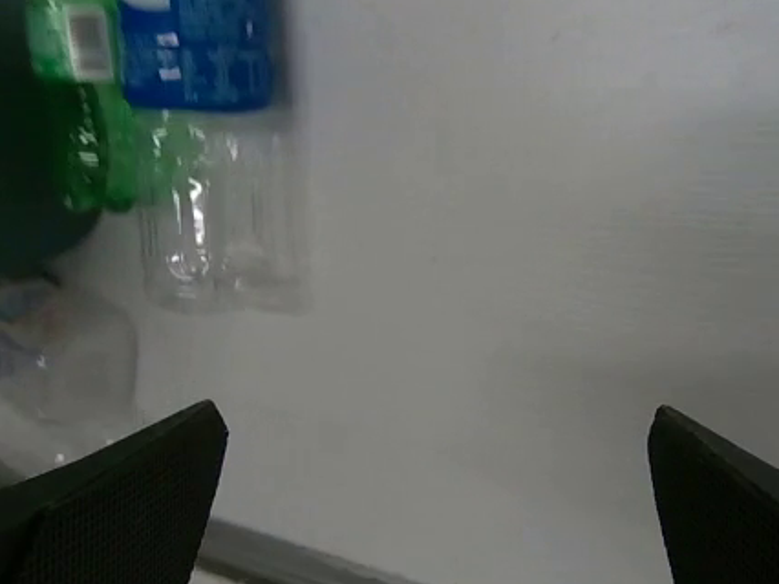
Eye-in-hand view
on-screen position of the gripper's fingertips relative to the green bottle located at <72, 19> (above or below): below
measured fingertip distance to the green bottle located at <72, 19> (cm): 29.1
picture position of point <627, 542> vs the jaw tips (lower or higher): lower
